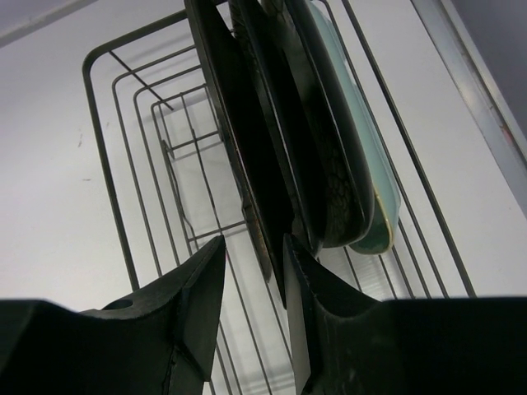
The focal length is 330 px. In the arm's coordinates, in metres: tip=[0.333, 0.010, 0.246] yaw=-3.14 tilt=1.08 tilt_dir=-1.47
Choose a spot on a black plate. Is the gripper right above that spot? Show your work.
Black plate: pixel (329, 164)
Spot straight below the gripper: (297, 254)
Error right in the image ≈ 0.036 m
Error up in the image ≈ 0.041 m
Image right, in the arm's axes = (cos(yaw), sin(yaw)) = (cos(-3.14), sin(-3.14)) = (-1.000, -0.002)
Image up, in the arm's axes = (-sin(yaw), cos(yaw)) = (0.002, -1.000)
Move = error right × image right + error up × image up = 0.036 × (-1.000, -0.002) + 0.041 × (0.002, -1.000) = (-0.036, -0.041) m
New position = tip + move = (0.333, 0.010) + (-0.036, -0.041) = (0.297, -0.031) m
Length of the move = √((-0.036)² + (-0.041)²) = 0.055 m
Lined up (within 0.02 m)? 0.055 ≥ 0.02, so no
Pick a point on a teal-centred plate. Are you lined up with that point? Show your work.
Teal-centred plate: pixel (239, 123)
Spot straight below the gripper: (297, 254)
Error right in the image ≈ -0.006 m
Error up in the image ≈ 0.057 m
Image right, in the arm's axes = (cos(yaw), sin(yaw)) = (cos(-3.14), sin(-3.14)) = (-1.000, -0.002)
Image up, in the arm's axes = (-sin(yaw), cos(yaw)) = (0.002, -1.000)
Move = error right × image right + error up × image up = -0.006 × (-1.000, -0.002) + 0.057 × (0.002, -1.000) = (0.006, -0.057) m
New position = tip + move = (0.333, 0.010) + (0.006, -0.057) = (0.339, -0.047) m
Length of the move = √(0.006² + (-0.057)²) = 0.057 m
Lined up (within 0.02 m)? 0.057 ≥ 0.02, so no
